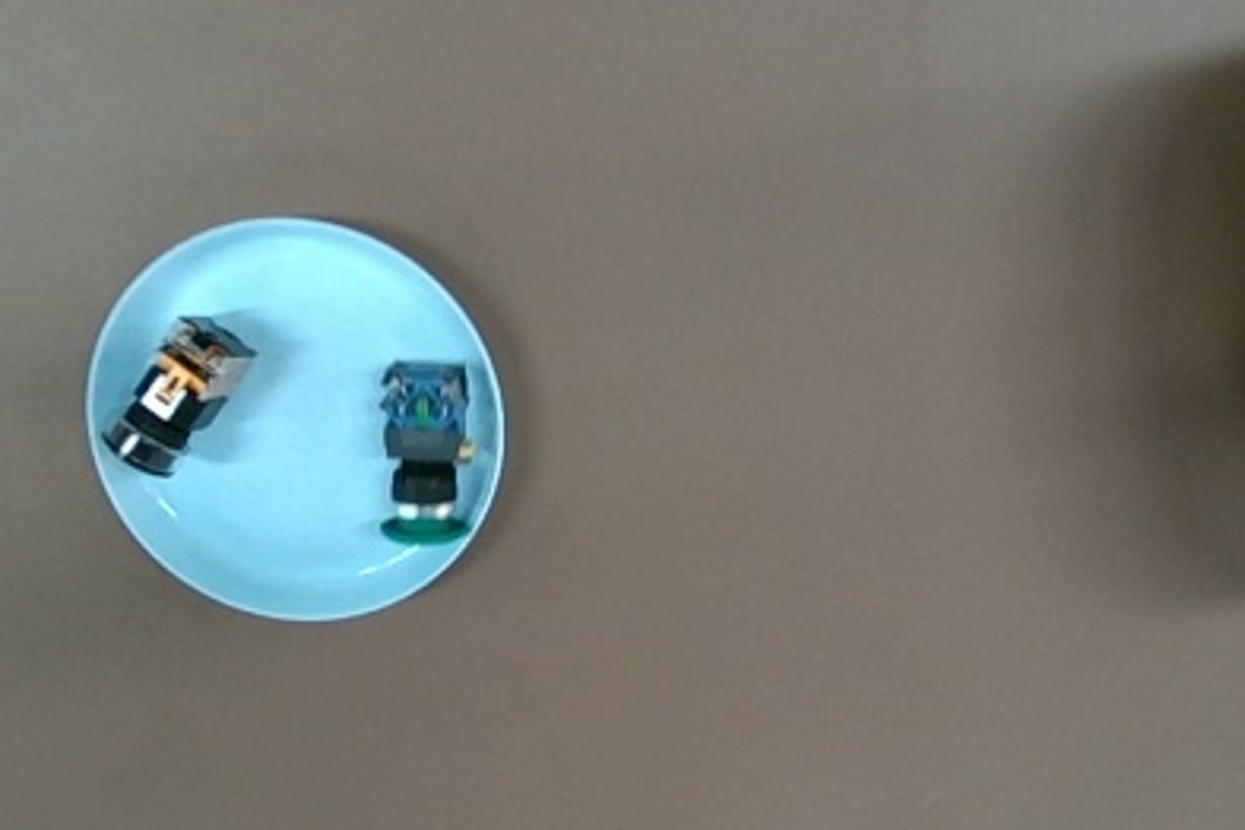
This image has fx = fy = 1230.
Query: The light blue plate: how wide?
(a) 7 inches
(b) 4 inches
(c) 2 inches
Result: (a)
Query: From this vantage point, how far off is the light blue plate?
(a) 8 inches
(b) 5 inches
(c) 22 inches
(d) 13 inches
Result: (c)
